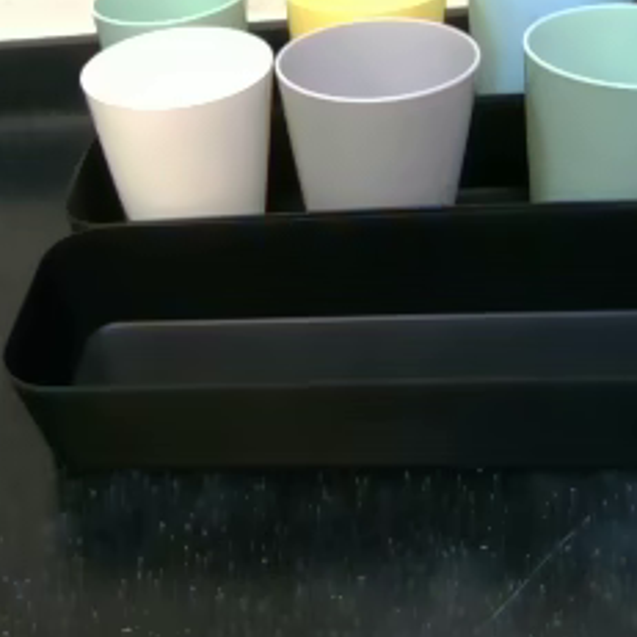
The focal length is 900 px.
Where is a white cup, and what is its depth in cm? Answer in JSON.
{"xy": [376, 73], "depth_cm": 36.2}
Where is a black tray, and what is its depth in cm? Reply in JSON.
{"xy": [580, 335], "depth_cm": 31.6}
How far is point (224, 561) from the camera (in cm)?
26.0
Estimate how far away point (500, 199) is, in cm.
37.7
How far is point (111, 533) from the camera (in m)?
0.28
